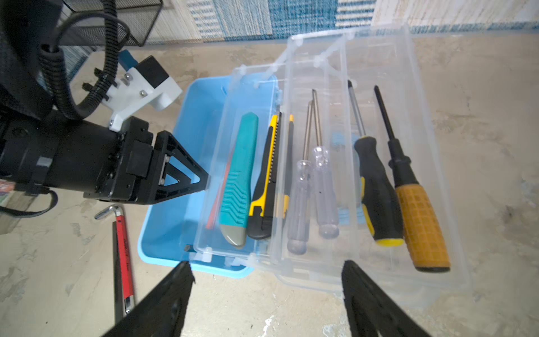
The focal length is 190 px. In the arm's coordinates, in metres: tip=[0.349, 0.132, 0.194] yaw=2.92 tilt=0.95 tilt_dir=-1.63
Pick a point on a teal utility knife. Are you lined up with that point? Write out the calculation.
Teal utility knife: pixel (234, 205)
Going straight down, the gripper lands at: (295, 269)
Error right in the image: about -0.052 m
Error up in the image: about 0.059 m
Image right, in the arm's axes = (cos(yaw), sin(yaw)) = (cos(2.92), sin(2.92)) = (-0.976, 0.220)
Image up, in the arm's axes = (-sin(yaw), cos(yaw)) = (-0.220, -0.976)
Move = error right * image right + error up * image up = -0.052 * (-0.976, 0.220) + 0.059 * (-0.220, -0.976) = (0.038, -0.069) m
New position = tip + move = (0.349, 0.132) + (0.038, -0.069) = (0.387, 0.063) m
Length of the move = sqrt(0.038^2 + (-0.069)^2) = 0.079 m
Lined up (within 0.02 m)? 0.079 >= 0.02, so no
